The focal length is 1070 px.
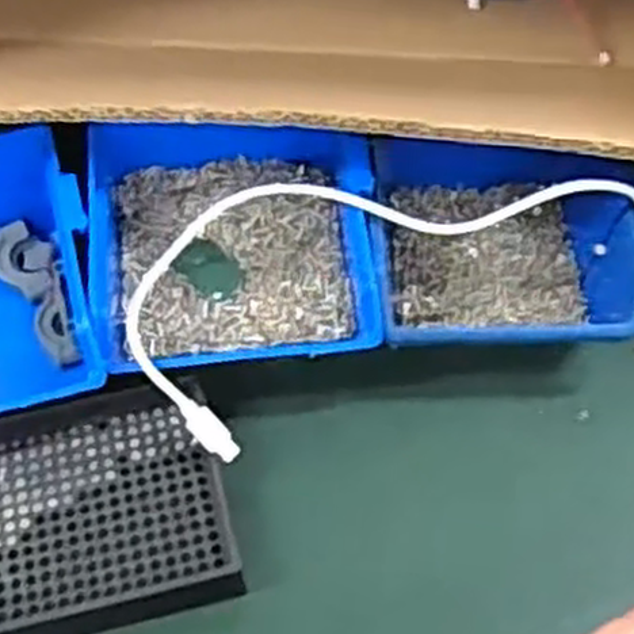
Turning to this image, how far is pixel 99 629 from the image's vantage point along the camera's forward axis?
413 mm

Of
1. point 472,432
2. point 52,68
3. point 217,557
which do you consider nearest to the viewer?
point 217,557

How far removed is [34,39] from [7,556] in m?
0.258

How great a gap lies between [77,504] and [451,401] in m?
0.164

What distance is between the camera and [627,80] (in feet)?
1.630

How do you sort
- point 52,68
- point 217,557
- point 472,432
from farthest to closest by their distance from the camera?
1. point 52,68
2. point 472,432
3. point 217,557

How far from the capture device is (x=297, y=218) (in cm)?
49.8

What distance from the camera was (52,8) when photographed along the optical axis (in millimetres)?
558

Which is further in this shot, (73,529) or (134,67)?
(134,67)

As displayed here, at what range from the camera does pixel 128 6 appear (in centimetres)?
56.7

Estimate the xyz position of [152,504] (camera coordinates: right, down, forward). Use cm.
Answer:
(-6.6, 7.5, 43.2)

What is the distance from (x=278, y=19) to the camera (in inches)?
21.95

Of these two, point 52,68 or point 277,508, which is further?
point 52,68

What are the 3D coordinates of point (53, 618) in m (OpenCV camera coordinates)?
(-0.101, 0.115, 0.413)

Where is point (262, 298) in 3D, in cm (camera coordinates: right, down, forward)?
(-2.5, -0.8, 48.0)

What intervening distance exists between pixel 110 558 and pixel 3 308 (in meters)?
0.135

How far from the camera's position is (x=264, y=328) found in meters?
0.467

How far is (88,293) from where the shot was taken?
0.423 meters

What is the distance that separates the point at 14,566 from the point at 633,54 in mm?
359

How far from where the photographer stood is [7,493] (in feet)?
1.424

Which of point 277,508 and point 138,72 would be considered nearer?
point 277,508

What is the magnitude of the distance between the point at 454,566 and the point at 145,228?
0.203m

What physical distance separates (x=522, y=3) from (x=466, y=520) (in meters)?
0.271
